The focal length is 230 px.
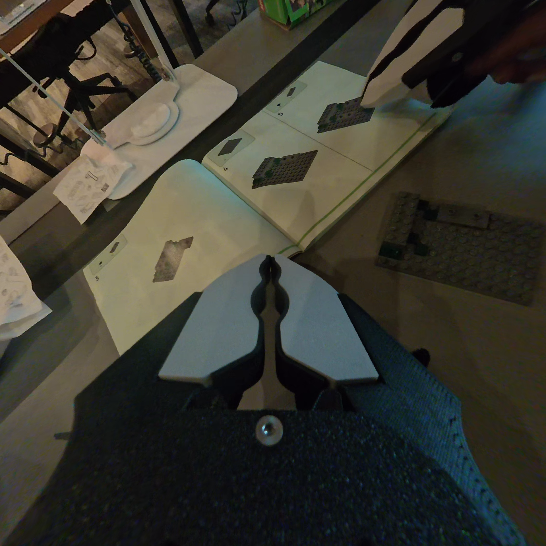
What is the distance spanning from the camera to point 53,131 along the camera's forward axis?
191.2cm

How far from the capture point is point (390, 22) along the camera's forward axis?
11.13 inches

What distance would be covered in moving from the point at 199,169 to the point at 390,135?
0.20 meters

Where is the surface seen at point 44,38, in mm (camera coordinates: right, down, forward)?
(-996, -1024, 999)

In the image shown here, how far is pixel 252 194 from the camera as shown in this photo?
23.7 centimetres

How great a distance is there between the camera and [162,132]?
311 mm

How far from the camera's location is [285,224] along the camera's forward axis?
215 millimetres

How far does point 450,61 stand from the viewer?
15.3 centimetres

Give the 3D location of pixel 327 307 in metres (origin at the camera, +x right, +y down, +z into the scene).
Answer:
(0.021, 0.013, 0.089)

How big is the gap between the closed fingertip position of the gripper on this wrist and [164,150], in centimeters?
26.3

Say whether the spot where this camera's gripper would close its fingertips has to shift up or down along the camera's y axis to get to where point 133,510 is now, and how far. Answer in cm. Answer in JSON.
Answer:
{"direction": "down", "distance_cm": 4.9}

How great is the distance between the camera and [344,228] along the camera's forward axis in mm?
205

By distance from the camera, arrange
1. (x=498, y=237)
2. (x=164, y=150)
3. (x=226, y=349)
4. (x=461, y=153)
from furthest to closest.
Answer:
(x=164, y=150)
(x=461, y=153)
(x=498, y=237)
(x=226, y=349)

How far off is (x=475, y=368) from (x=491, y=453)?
4.6 centimetres

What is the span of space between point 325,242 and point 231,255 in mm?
84

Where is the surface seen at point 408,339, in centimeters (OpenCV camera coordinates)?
(9.6, 4.7, 16.2)

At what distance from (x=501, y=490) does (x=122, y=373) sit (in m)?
0.20

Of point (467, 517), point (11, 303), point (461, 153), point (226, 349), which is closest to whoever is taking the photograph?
point (467, 517)

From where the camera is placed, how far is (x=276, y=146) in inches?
10.02

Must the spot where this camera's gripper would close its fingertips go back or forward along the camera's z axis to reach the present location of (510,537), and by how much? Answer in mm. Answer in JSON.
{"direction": "back", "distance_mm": 104}

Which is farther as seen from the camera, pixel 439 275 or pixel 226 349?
pixel 439 275

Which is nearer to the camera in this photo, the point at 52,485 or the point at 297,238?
the point at 52,485

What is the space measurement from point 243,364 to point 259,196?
19.6 cm

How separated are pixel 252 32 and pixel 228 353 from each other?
49.2 centimetres

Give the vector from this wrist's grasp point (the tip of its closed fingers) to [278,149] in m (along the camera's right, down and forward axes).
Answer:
(0.007, -0.127, 0.108)

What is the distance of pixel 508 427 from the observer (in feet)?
0.44
